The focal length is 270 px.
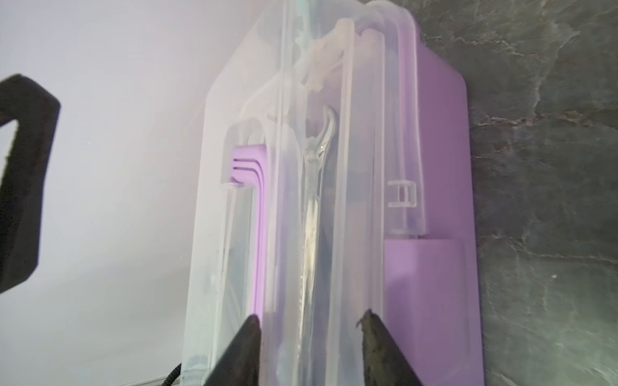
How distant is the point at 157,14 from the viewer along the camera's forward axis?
1.207ft

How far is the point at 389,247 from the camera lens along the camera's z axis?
0.370ft

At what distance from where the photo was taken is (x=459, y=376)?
13.0cm

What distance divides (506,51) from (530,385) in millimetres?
158

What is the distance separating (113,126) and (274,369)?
428mm

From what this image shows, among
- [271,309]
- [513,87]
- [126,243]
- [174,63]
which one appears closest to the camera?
[271,309]

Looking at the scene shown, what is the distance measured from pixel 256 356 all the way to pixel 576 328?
13.6 cm

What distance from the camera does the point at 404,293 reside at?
0.11m

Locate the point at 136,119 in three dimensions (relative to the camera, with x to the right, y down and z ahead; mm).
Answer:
(-259, -104, 399)

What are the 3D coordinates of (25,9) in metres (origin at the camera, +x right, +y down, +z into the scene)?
(-0.341, -0.206, 0.314)

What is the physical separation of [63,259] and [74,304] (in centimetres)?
7.6

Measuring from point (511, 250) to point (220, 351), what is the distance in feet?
0.77

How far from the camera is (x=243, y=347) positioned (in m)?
0.08

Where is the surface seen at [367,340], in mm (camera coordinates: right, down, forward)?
(19, 43, 87)

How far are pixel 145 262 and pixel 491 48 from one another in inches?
21.19

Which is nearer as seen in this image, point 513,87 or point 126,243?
point 513,87

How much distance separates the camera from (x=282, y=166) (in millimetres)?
102

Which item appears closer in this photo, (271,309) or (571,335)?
(271,309)

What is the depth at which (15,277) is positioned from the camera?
108mm

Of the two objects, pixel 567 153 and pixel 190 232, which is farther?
pixel 190 232

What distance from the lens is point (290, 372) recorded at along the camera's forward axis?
3.72 inches

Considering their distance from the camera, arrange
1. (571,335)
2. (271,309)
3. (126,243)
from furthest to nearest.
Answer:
1. (126,243)
2. (571,335)
3. (271,309)

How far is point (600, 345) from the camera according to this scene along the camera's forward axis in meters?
0.11
